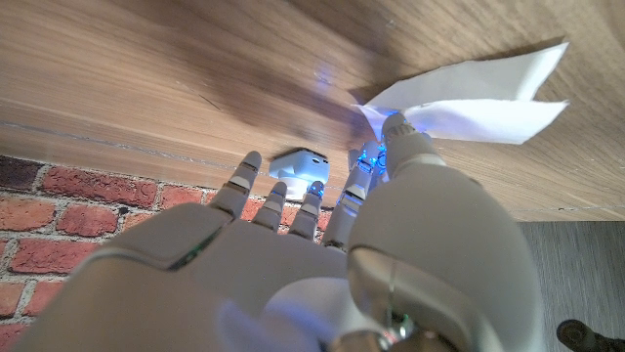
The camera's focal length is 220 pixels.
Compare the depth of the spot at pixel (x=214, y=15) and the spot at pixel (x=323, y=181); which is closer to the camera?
The spot at pixel (x=214, y=15).
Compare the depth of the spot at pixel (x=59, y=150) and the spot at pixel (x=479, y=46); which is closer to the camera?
The spot at pixel (x=479, y=46).
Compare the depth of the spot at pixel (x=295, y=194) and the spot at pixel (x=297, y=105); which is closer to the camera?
The spot at pixel (x=297, y=105).
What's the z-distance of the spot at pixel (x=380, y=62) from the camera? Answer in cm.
Looks like 11.9 cm.
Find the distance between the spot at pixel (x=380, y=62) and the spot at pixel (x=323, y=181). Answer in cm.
~16.4 cm
